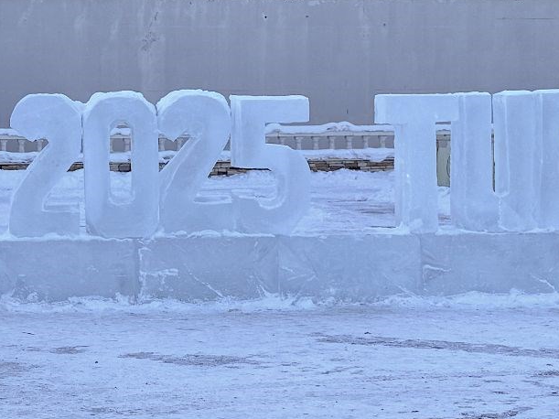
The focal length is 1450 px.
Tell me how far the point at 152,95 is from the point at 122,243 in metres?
17.9

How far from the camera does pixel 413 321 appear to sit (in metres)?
10.3

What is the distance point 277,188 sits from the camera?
427 inches

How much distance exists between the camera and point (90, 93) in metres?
27.9

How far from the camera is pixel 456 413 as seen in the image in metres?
7.51

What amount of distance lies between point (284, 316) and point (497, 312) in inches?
61.0

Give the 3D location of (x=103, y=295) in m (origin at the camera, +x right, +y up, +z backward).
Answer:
(-1.28, -0.63, -10.57)

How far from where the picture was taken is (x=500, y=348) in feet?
30.6

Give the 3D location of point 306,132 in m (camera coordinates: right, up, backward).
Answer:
(0.46, 1.31, -24.66)

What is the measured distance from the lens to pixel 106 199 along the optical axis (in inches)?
413

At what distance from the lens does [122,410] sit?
24.5ft

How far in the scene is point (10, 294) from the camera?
1039 centimetres

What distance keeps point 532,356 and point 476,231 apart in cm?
211

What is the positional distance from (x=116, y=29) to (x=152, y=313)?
59.5 ft

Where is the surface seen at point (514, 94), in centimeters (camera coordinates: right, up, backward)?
(175, 86, -1103)

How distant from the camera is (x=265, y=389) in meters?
8.02
